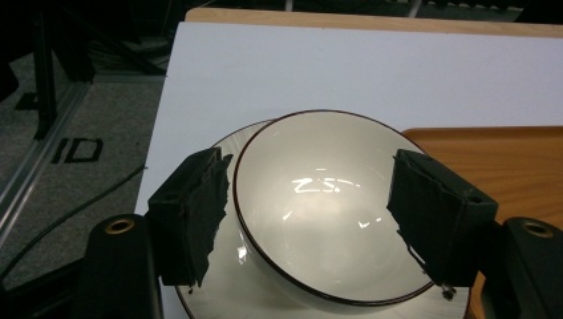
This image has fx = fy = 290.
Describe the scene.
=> A black gripper is held over a shiny off-white bowl with a dark rim, which rests on a pale dish. They are on a white table surface, with a brown wooden tray or board to the right. A grey floor with a dark cable is visible on the left.
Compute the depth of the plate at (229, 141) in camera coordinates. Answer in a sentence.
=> From where the picture was taken, the plate at (229, 141) is about 8.4 inches away.
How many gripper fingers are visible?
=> Two fingers
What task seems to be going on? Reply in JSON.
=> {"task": "handling stacked dishes with a gripper"}
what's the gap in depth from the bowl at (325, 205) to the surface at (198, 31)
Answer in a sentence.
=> The surface at (198, 31) is farther from the camera than the bowl at (325, 205) by 6.9 inches.
